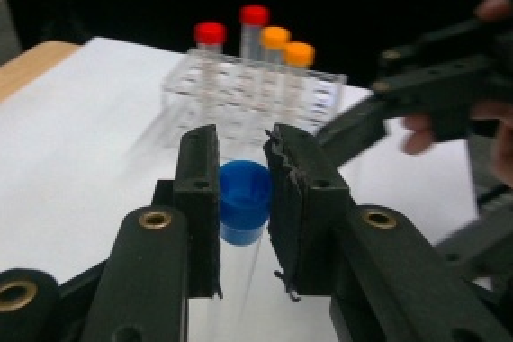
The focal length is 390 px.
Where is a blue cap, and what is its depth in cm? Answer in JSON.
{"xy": [245, 177], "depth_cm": 9.9}
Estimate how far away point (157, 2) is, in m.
1.128
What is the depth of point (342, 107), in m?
0.449
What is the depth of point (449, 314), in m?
0.050
